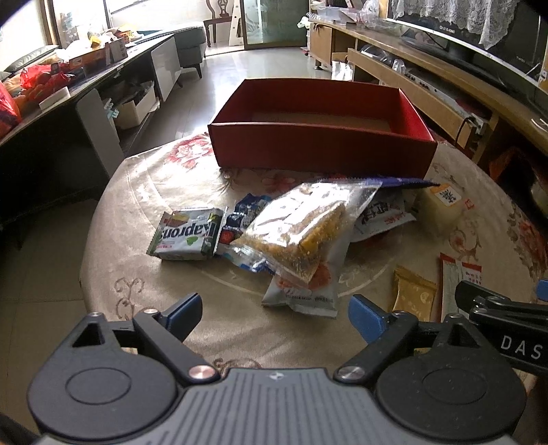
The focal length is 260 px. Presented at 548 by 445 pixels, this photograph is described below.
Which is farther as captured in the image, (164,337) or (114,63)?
(114,63)

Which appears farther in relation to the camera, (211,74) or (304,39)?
(304,39)

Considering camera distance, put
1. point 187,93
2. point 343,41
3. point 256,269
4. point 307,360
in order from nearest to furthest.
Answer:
point 307,360 < point 256,269 < point 343,41 < point 187,93

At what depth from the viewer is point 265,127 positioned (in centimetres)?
26.9

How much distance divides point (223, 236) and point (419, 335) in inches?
7.63

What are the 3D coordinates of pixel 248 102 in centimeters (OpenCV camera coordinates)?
(-4.7, -23.2, 39.5)

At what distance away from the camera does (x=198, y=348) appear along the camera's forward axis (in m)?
0.191

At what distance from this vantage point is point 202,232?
0.236 meters

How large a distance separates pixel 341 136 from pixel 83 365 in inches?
11.40

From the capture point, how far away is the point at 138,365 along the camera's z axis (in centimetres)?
5.6

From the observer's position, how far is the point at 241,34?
2.130m

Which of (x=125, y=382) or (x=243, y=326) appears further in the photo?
(x=243, y=326)

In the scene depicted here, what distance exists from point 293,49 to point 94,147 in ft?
7.597

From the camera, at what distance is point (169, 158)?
1.150 ft

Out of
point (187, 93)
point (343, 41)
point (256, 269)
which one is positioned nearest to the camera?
point (256, 269)

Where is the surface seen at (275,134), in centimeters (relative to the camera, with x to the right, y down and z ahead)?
(-0.1, -11.7, 27.4)

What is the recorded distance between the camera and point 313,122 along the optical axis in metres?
0.387

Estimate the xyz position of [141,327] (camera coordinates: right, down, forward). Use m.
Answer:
(-0.048, 0.032, 0.078)

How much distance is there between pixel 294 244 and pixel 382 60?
32.31 inches

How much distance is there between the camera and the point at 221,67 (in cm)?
164.7

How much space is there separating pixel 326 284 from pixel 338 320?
4.5 centimetres

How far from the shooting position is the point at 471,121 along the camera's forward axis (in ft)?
1.205

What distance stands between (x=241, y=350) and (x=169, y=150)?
0.318 meters
